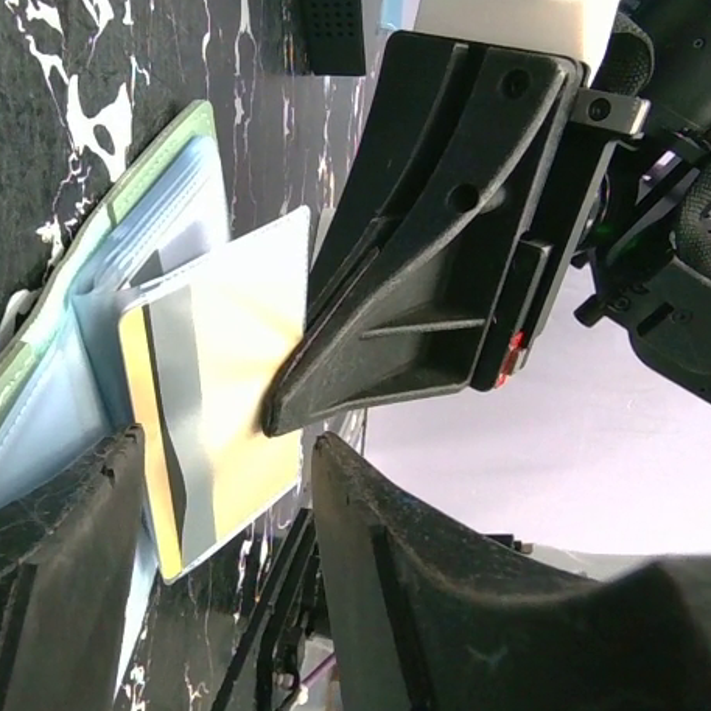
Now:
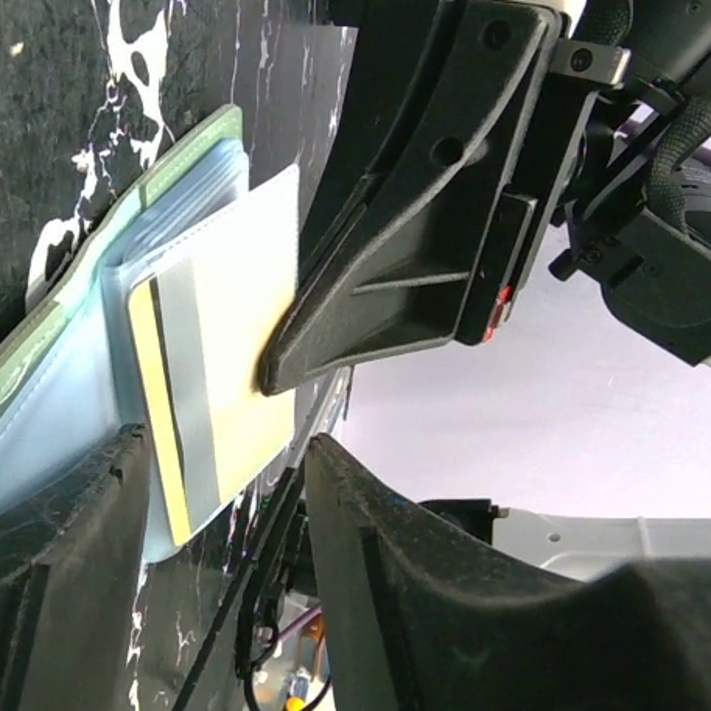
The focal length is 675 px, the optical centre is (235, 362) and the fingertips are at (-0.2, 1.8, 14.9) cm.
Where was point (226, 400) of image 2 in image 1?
[225, 441]
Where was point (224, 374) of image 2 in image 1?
[222, 417]
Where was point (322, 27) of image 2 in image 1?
[302, 77]
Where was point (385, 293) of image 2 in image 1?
[396, 338]
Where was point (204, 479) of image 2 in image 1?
[200, 516]
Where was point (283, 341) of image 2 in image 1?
[287, 383]
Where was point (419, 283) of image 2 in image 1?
[432, 329]
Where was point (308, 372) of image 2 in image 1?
[313, 414]
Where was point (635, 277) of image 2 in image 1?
[665, 325]
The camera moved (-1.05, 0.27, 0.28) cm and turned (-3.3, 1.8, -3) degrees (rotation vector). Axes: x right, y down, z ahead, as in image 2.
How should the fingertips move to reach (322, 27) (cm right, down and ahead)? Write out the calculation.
In image 1: (302, 77)
Lens distortion: small
With the camera's turn undone = (302, 77) rotated by (3.3, -1.8, 3) degrees = (298, 34)
Parallax in x = 298 − 322 = -24 px
Pixels from centre = 298 − 235 = 63 px
Depth = (focal length × move right − pixels from centre × move ahead) ÷ parallax = (675 × (-1.05) − 63 × 0.28) ÷ (-24) = (-708.75 − 17.64) ÷ (-24) = -726.39 ÷ (-24) = 30.3 cm
Right of the camera ≈ 4.0 cm
Down from the camera ≈ -15.2 cm
Offset = (right, down, depth) − fingertips = (4.0, -15.2, 30.3) − (-0.2, 1.8, 14.9) = (4.2, -17.0, 15.4) cm
Between the fingers? no
